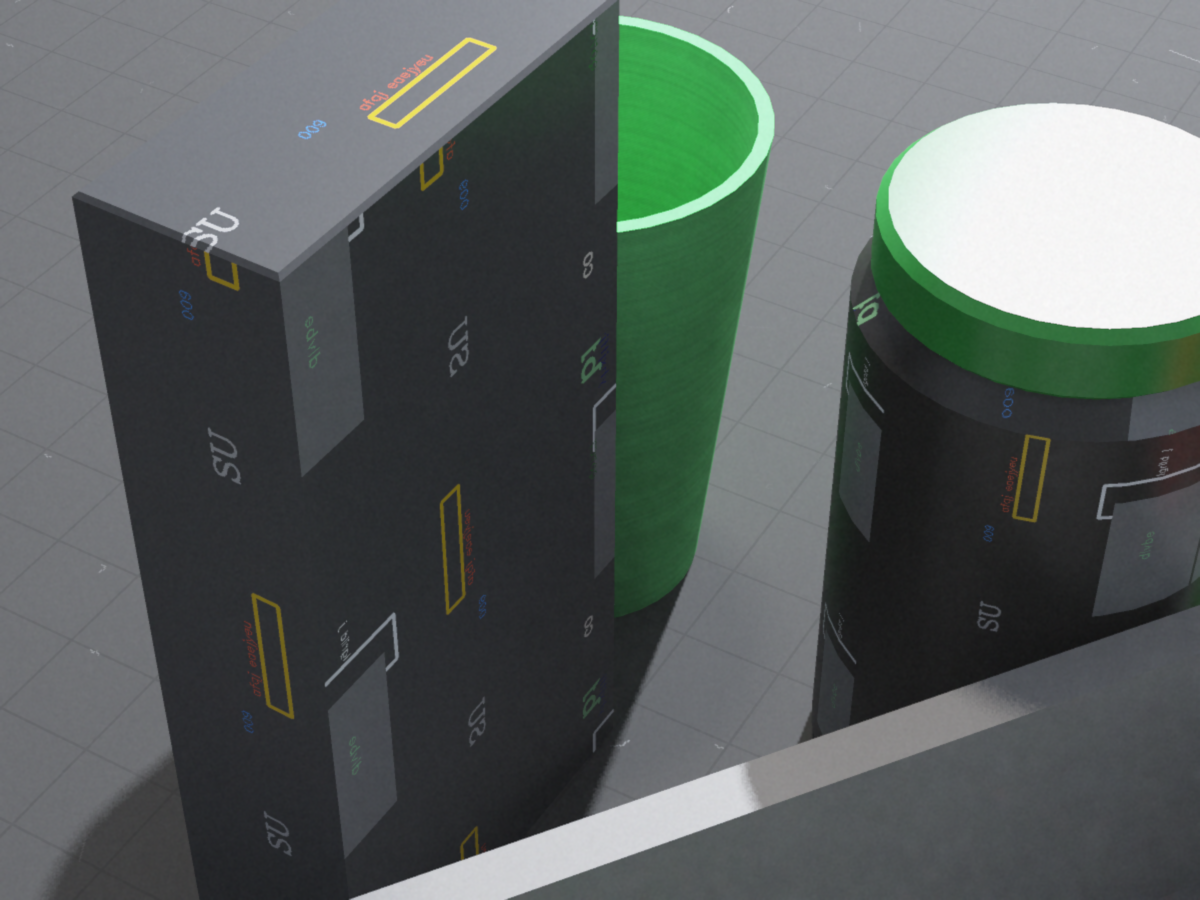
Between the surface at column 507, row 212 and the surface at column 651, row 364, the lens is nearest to the surface at column 507, row 212.
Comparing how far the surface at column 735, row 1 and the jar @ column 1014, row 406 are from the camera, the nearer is the jar @ column 1014, row 406.
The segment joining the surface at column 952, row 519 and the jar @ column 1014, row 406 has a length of 2.8 cm.
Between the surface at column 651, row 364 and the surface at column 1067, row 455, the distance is 10.2 cm.
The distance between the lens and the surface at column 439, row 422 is 37.2 cm.
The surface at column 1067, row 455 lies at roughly 38.4 cm from the camera.
